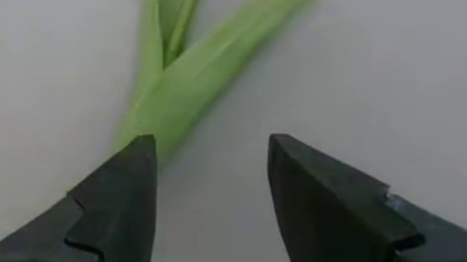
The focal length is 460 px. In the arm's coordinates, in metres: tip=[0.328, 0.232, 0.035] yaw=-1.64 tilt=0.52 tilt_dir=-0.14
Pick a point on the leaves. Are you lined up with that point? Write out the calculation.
Leaves: pixel (194, 66)
Where the gripper would land: (198, 163)
Gap right in the picture ≈ -0.003 m
Gap up in the picture ≈ 0.028 m
Picture right, in the arm's axes = (cos(yaw), sin(yaw)) = (cos(-1.64), sin(-1.64)) = (-0.069, -0.998)
Picture up, in the arm's axes = (-sin(yaw), cos(yaw)) = (0.998, -0.069)
Move = gap right × picture right + gap up × picture up = -0.003 × (-0.069, -0.998) + 0.028 × (0.998, -0.069) = (0.028, 0.001) m
Target = tip + move = (0.328, 0.232) + (0.028, 0.001) = (0.356, 0.233) m
Length of the move = √(0.028² + 0.001²) = 0.028 m
Lined up (within 0.02 m)? 0.028 ≥ 0.02, so no
